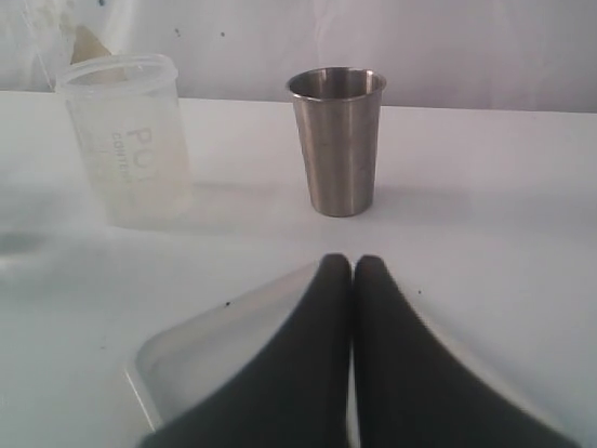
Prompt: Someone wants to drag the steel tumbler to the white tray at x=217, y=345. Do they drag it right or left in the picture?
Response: left

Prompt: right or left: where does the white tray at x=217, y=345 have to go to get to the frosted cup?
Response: left

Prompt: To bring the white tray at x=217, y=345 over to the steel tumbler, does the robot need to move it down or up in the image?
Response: up

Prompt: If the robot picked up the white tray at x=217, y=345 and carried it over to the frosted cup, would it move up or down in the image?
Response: up

